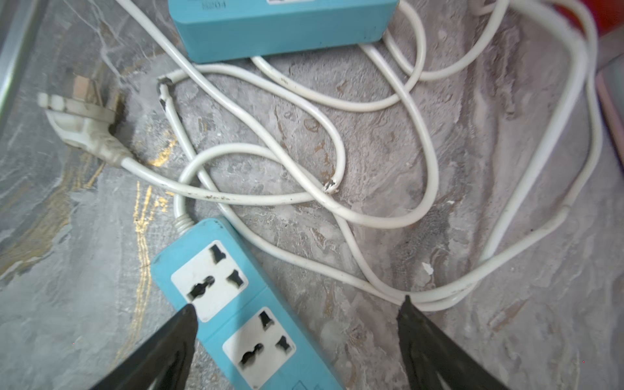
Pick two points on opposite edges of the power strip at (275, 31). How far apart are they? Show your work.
Actual span ≈ 14.8 cm
Endpoints: (178, 31), (383, 31)
Span in the image = 383 − 178 = 205 px
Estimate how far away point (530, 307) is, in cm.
20.7
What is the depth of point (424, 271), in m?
0.189
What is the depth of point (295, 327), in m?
0.140
